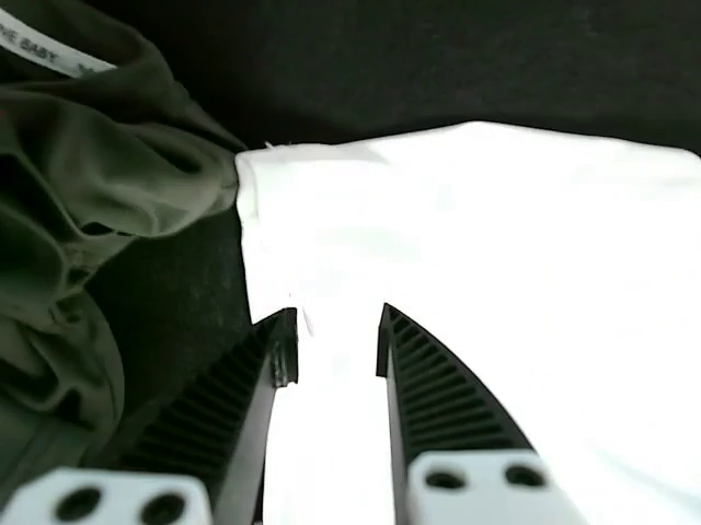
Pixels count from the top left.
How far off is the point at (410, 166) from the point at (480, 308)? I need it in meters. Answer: ~0.066 m
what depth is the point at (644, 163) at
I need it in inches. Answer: 7.5 in from the camera.
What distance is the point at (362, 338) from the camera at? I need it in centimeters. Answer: It's 20.9 cm away.
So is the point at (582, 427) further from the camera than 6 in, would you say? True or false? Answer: true
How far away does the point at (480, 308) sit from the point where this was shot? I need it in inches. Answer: Looks like 8.2 in.
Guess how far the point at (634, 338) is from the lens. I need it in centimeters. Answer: Depth: 20.5 cm.
